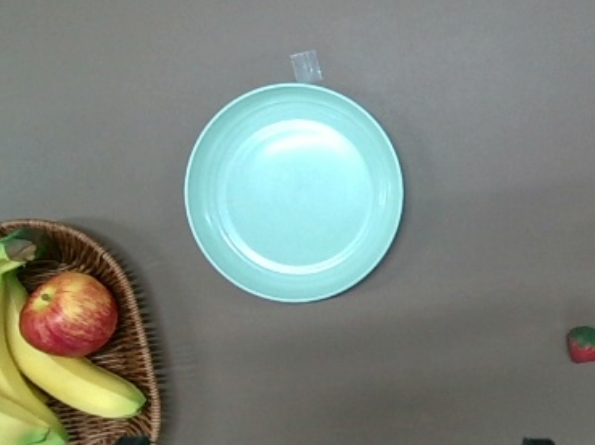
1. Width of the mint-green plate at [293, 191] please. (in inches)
7.8 in
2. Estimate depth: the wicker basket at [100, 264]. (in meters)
0.572 m
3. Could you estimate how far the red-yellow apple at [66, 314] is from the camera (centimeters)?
52.7 cm
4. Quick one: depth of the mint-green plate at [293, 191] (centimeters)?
58.1 cm
